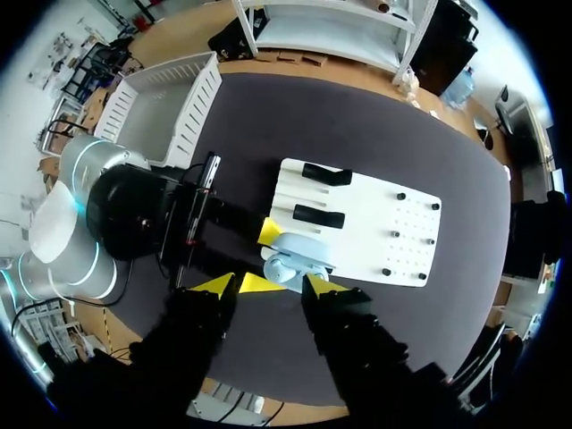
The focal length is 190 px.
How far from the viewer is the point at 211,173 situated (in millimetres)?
158

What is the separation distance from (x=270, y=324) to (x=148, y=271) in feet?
0.873

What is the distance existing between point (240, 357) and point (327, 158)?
1.292 feet

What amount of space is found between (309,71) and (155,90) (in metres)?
1.140

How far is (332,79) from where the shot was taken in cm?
106.0

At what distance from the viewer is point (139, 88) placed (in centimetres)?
35.2

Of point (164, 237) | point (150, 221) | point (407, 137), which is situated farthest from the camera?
point (407, 137)

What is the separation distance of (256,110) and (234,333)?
40.8 centimetres

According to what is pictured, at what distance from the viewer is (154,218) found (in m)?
0.124

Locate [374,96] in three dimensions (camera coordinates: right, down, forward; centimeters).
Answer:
(19.1, -21.5, 28.1)

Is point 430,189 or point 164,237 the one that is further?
point 430,189

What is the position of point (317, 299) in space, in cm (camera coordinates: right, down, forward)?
(2.0, 4.3, 8.0)

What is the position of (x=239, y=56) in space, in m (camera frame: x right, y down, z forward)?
(-0.283, -1.233, 1.151)

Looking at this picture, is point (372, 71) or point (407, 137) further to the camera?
point (372, 71)

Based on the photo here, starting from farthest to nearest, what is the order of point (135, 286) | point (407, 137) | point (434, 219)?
point (135, 286)
point (407, 137)
point (434, 219)

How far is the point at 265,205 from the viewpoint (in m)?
0.293

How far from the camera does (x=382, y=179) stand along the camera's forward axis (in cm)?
26.9

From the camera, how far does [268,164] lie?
0.979 feet

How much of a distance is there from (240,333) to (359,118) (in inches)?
17.19

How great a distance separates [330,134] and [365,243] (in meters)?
0.183

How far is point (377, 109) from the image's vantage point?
278 millimetres

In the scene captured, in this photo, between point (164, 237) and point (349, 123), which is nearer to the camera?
point (164, 237)

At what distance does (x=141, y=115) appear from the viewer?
362mm
